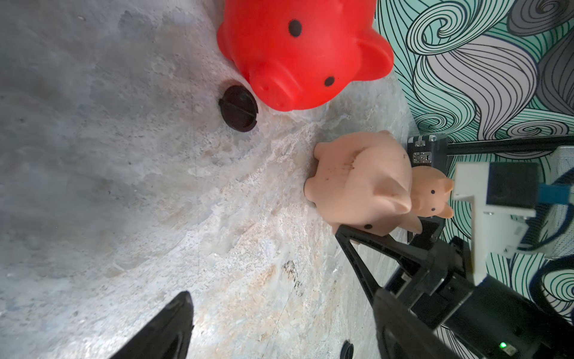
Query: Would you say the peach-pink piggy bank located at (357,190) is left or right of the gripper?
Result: right
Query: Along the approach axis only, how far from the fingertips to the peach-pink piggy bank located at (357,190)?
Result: roughly 116 mm
